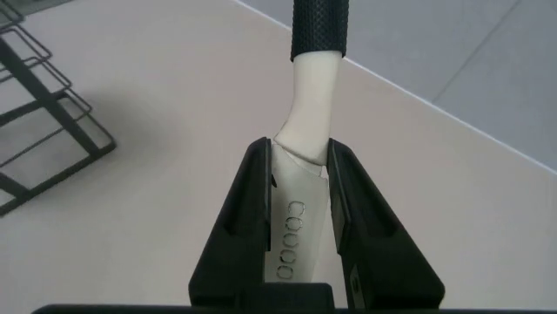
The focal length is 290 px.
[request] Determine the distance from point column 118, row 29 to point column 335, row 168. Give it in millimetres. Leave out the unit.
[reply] 565
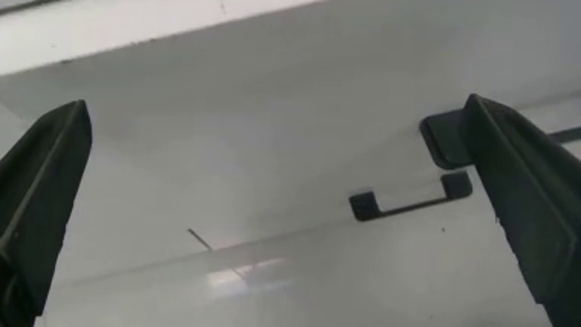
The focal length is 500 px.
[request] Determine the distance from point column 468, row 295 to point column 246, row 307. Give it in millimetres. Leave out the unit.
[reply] 266
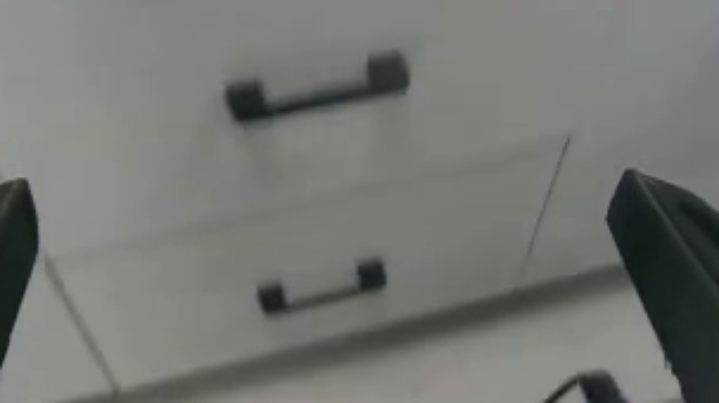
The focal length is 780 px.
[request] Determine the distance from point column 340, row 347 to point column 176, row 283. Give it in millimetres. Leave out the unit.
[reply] 289
